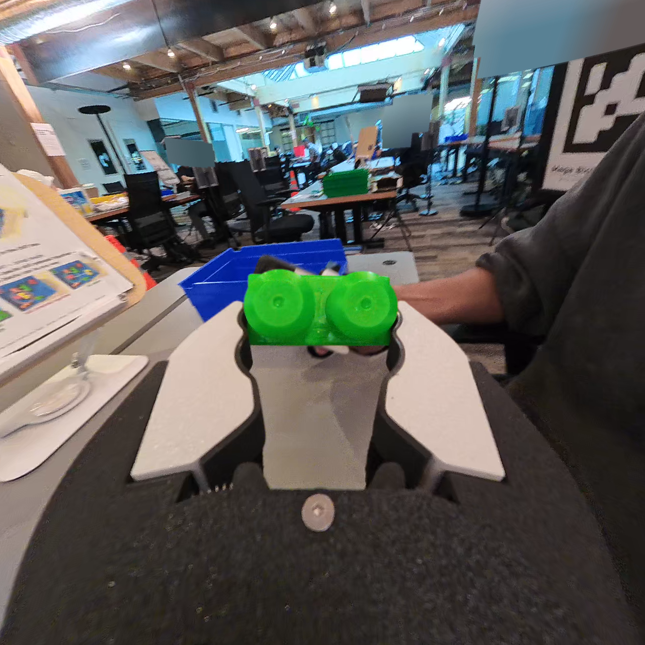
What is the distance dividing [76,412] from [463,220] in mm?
3932

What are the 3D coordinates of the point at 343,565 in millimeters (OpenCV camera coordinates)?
(3, 38, 43)

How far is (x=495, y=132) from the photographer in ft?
15.372

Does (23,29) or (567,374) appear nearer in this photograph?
(567,374)

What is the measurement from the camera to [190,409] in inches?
2.86

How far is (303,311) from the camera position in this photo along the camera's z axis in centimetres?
10.1

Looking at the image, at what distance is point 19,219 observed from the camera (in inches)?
14.36

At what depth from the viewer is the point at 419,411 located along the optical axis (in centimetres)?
7.2

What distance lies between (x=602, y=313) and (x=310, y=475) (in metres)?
0.337

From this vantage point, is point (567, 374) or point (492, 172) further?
point (492, 172)

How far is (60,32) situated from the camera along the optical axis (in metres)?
3.658

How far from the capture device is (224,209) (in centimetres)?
354.6

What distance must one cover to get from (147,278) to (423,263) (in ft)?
7.235

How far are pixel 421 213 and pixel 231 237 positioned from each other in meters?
2.747

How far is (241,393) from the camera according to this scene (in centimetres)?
7.7

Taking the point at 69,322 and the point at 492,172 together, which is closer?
the point at 69,322

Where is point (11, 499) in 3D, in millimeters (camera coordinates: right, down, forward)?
(-345, 195, 301)
